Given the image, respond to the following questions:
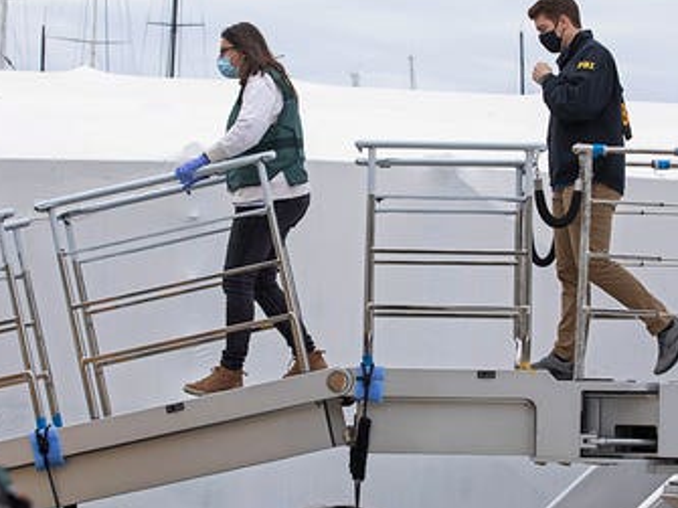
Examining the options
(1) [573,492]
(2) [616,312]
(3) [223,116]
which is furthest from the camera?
(3) [223,116]

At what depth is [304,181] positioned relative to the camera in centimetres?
675

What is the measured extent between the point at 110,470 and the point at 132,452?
10 cm

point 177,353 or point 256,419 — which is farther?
point 177,353

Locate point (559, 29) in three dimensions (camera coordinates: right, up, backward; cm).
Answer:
(85, 87, -669)

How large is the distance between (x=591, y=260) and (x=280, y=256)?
118 cm

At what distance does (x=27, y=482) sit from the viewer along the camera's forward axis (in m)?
6.18

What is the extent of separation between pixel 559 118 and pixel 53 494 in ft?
7.69

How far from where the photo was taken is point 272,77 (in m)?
6.68

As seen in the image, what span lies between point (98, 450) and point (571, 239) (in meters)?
1.94

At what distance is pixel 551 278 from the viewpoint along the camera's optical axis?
32.2 ft

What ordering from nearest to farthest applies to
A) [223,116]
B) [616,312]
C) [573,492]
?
1. [616,312]
2. [573,492]
3. [223,116]

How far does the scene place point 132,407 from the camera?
9426 millimetres

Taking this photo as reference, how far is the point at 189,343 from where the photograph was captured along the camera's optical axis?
601 centimetres

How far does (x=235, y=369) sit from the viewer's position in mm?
6679

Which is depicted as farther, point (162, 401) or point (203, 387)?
point (162, 401)

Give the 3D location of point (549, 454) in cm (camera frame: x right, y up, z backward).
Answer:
(76, -72, -625)

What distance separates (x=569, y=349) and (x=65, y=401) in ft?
11.9

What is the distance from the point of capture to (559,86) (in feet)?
21.4

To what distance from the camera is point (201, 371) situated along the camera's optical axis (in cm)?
951

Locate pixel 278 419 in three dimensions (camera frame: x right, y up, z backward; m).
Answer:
(-0.22, -0.59, -6.21)

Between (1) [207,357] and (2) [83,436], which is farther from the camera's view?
(1) [207,357]

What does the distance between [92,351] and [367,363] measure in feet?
3.23
